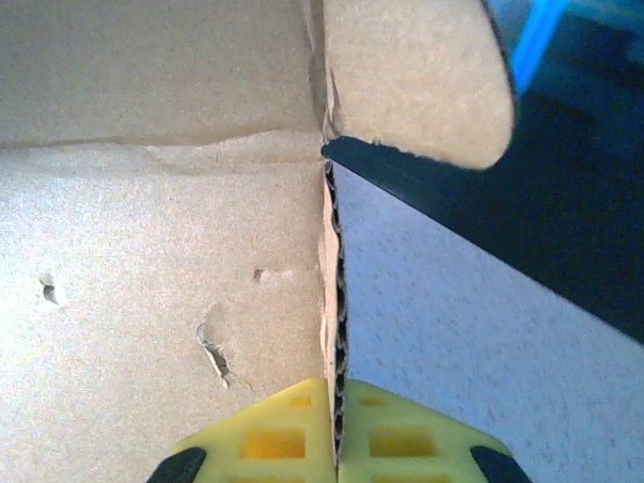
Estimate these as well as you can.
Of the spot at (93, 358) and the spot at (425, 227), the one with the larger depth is the spot at (425, 227).
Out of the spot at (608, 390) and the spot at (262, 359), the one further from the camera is the spot at (608, 390).
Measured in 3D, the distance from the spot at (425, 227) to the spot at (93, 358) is 37.6 cm.
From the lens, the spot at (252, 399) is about 11.1 cm away.
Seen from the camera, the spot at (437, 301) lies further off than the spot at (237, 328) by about 26.8 cm.
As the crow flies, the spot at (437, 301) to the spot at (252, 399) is 29.5 cm.
